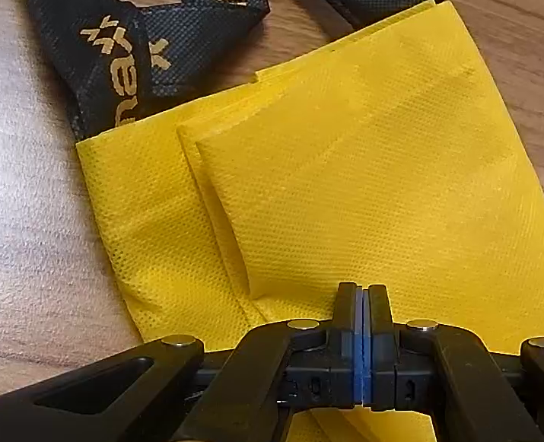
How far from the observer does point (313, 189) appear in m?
0.157

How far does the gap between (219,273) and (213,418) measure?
81 millimetres

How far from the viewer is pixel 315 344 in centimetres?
10.8

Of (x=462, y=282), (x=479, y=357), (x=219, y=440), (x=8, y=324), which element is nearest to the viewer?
(x=219, y=440)

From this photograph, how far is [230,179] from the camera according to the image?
149 mm

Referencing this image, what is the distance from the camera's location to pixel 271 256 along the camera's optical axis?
15.1 cm

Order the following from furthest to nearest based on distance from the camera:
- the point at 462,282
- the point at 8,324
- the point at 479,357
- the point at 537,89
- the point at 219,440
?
the point at 537,89
the point at 462,282
the point at 8,324
the point at 479,357
the point at 219,440

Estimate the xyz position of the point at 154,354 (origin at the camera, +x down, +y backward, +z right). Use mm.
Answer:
(23, -92, -20)

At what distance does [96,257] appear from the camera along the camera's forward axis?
14.3cm

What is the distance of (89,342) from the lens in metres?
0.135

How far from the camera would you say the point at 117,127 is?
147mm

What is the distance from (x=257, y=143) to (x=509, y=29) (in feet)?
0.527

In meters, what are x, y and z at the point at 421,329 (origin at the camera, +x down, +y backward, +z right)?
(0.022, -0.107, 0.029)

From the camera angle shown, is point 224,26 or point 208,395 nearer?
point 208,395

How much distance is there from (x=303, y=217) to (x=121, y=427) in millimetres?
95

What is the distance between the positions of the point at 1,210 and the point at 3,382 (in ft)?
0.145

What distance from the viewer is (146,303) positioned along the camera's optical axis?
5.59 inches

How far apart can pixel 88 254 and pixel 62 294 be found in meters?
0.013

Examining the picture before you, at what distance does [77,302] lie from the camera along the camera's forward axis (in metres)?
0.137

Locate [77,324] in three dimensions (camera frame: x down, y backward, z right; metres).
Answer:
(0.027, -0.135, -0.050)

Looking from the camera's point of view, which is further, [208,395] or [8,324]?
[8,324]

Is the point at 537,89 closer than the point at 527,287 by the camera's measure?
No
